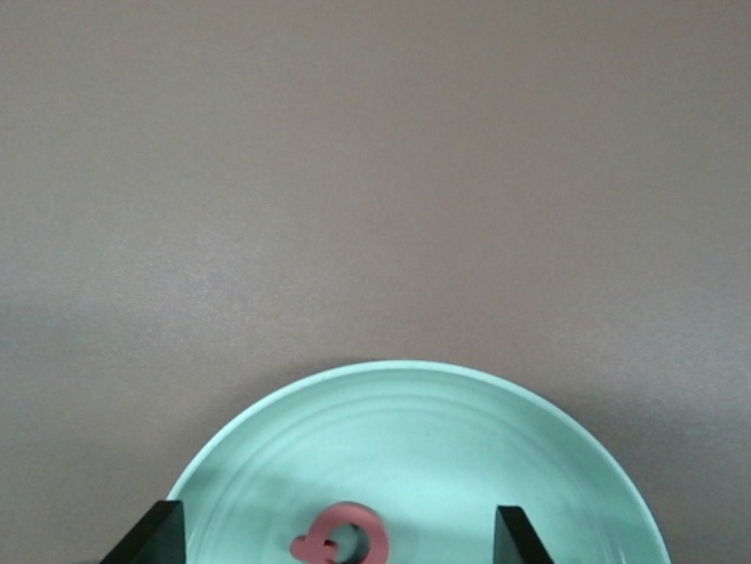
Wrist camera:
Question: Determine whether the mint green plate at pixel (433, 445) is positioned to the right of the gripper in the frame. Answer in JSON.
Answer: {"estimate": true}

Question: How far above or below the gripper's pointing line is the mint green plate at pixel (433, 445) in the wrist camera image? In cm, please. Answer in JSON. Use signs: + is up.
Answer: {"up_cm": 1.2}

Question: How far must you still advance to be level with the mint green plate at pixel (433, 445)? In cm, please. Answer in JSON.
Answer: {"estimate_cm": 5.1}

